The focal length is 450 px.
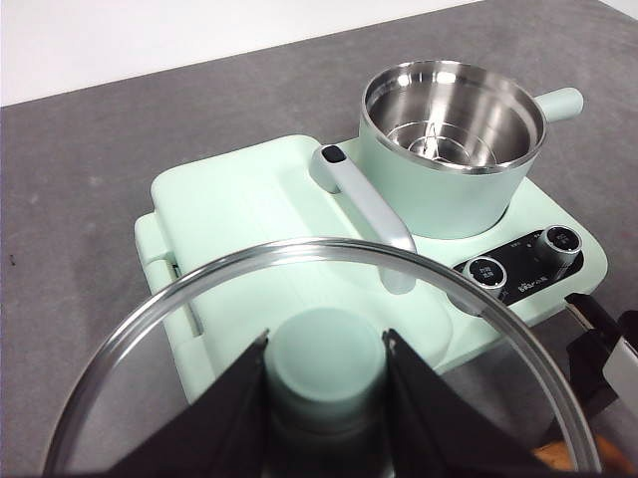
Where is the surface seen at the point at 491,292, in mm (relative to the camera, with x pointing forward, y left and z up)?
(355, -129, -41)

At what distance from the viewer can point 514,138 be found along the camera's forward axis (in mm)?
414

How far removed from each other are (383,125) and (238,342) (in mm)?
239

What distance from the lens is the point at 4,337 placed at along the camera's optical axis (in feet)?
1.280

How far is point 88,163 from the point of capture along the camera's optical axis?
1.751ft

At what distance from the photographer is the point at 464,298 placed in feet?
0.570

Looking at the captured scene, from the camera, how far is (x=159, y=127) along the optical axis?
58.3 centimetres

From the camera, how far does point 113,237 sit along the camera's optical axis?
46.6cm

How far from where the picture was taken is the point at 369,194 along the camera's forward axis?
347 millimetres

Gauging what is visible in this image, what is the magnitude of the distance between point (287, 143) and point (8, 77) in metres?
0.407

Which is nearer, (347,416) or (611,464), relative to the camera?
(347,416)

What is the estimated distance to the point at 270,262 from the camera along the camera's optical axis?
0.181 m

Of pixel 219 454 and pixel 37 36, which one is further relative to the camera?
pixel 37 36

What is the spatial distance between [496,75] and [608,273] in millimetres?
230

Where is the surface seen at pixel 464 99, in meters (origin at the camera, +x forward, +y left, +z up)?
(0.439, -0.133, 0.136)

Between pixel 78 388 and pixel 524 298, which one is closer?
pixel 78 388

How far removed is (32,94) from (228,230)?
436 millimetres
